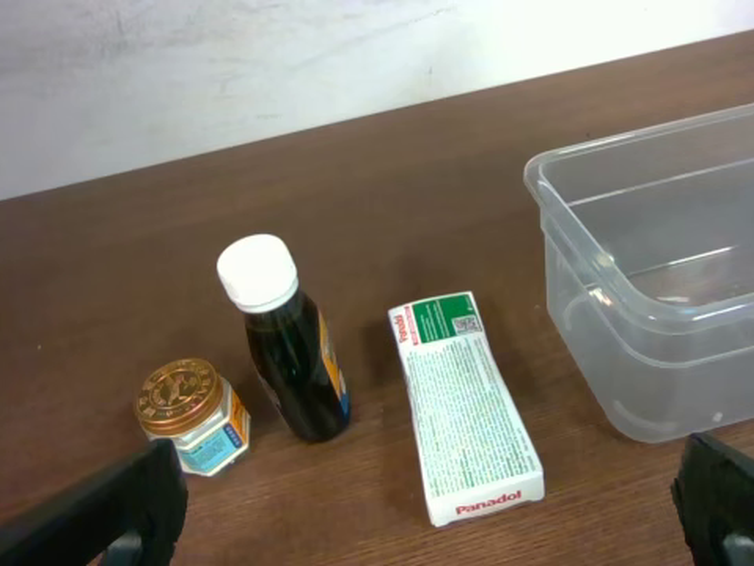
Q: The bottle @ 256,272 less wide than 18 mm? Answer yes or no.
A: no
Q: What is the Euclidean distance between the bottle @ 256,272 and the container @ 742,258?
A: 301 mm
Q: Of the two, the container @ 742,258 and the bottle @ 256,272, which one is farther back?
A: the container
